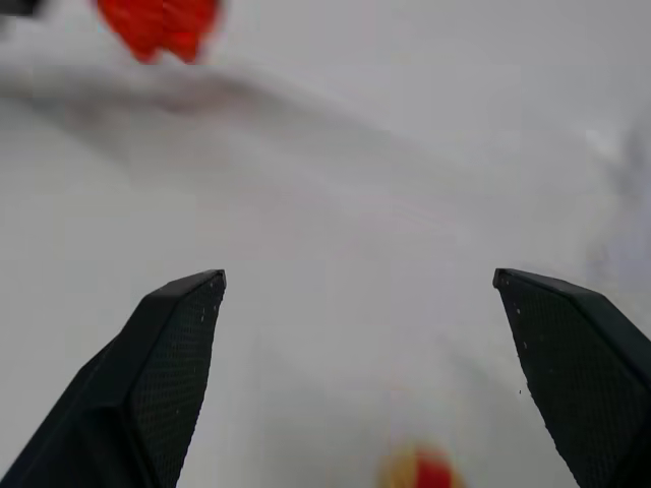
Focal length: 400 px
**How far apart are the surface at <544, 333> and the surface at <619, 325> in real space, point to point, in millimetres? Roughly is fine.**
16 mm.

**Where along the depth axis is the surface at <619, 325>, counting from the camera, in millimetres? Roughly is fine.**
68 mm.

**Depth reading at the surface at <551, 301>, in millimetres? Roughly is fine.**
79 mm.

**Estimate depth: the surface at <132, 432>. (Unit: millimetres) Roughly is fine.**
59 mm.

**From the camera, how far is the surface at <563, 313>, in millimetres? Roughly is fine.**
75 mm.

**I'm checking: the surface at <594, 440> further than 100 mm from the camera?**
No.

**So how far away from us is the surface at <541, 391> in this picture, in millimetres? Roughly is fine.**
82 mm.

